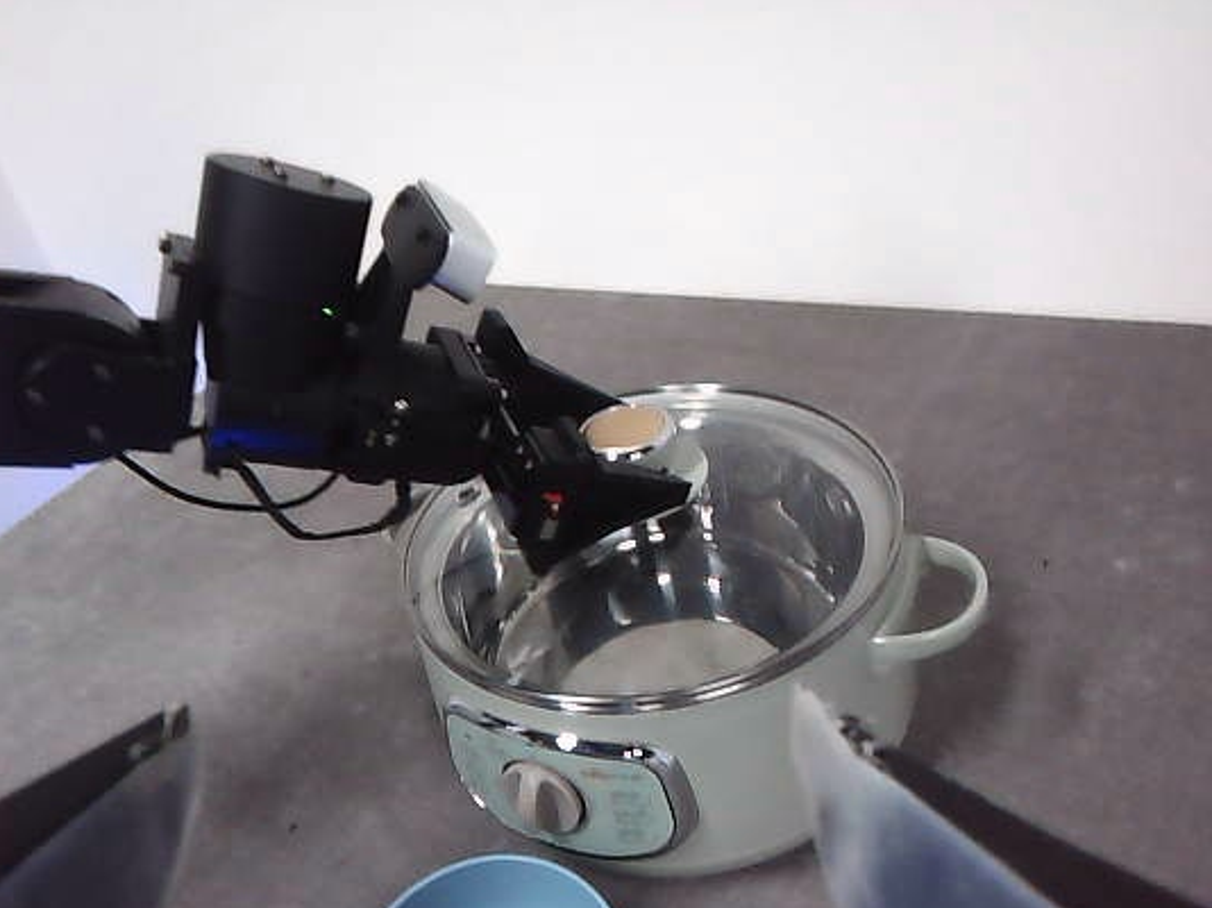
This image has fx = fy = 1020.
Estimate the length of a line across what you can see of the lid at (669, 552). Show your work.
Real size ≈ 22.4 cm
Edges: (448, 662), (876, 451)
Size in pixels = √((876 − 448)² + (662 − 451)²) = 477 px
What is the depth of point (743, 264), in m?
0.902
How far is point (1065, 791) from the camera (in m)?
0.483
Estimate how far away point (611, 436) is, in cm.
45.4
